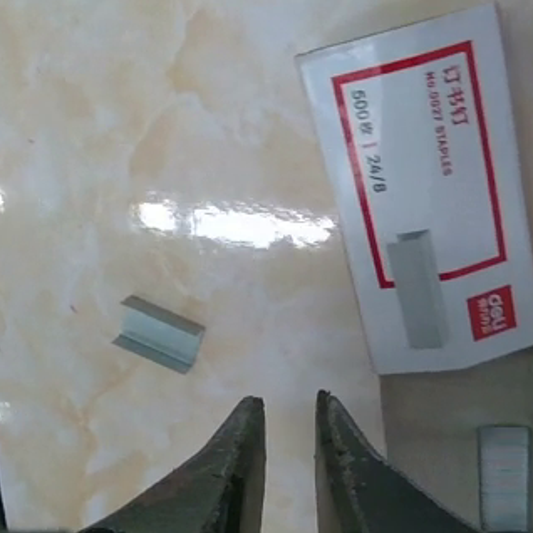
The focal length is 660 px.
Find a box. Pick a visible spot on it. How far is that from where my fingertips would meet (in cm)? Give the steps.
Where the fingertips would meet: pixel (290, 409), depth ≈ 14.9 cm
Box: pixel (409, 101), depth ≈ 11.7 cm
Forward = object depth − fingertip depth = 11.7 − 14.9 = -3.2 cm
Right of the fingertips ≈ 2.2 cm
Down from the fingertips ≈ -5.9 cm
Distance = √(forward² + right² + down²) = √((-3.2)² + 2.2² + (-5.9)²) = 7.1 cm
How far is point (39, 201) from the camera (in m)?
0.166
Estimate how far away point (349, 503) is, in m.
0.087
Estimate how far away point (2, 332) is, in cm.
18.5
